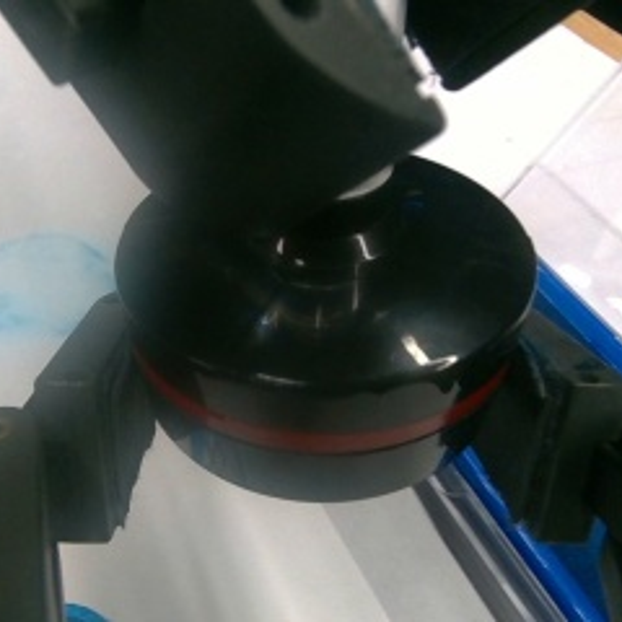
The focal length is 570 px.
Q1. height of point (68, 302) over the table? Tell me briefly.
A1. Measured up from the table, point (68, 302) is at 0 millimetres.

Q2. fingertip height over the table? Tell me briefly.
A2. The fingertips are 60 millimetres off the table.

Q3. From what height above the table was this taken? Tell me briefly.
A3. The camera is 149 millimetres above the table.

